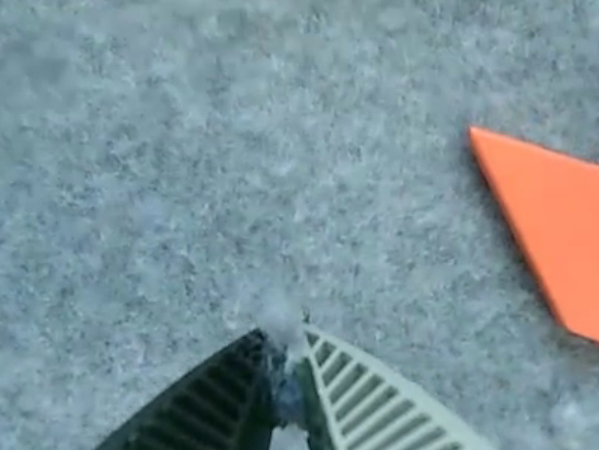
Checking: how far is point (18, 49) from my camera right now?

180 mm

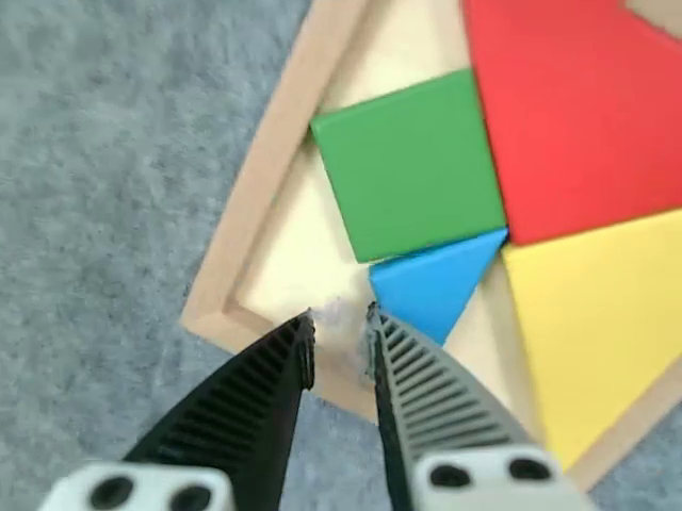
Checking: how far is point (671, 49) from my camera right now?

90 mm

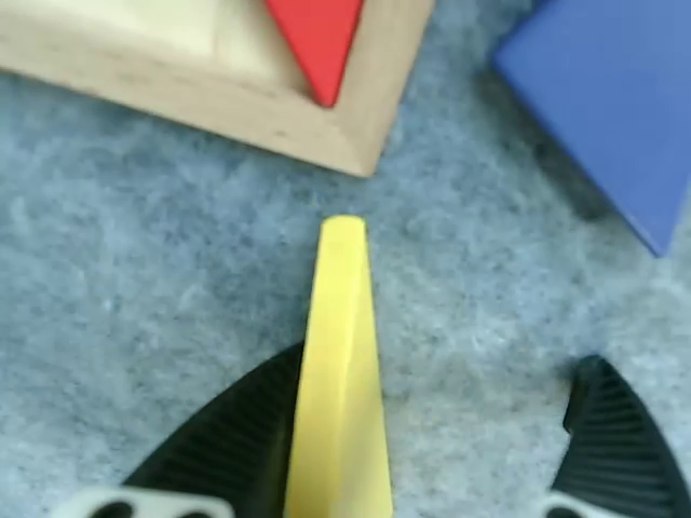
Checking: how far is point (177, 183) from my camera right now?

88 mm

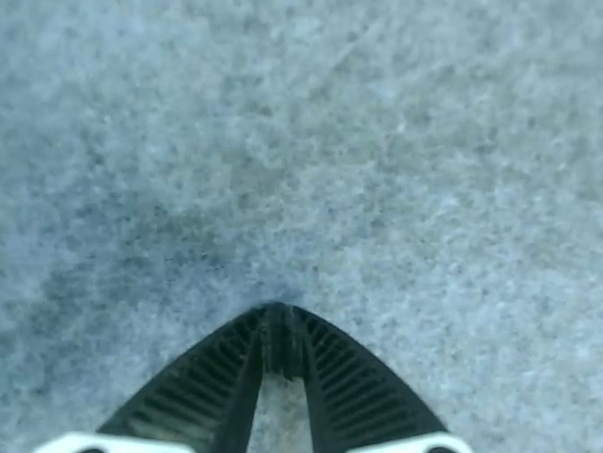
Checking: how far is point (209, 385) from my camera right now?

91 mm

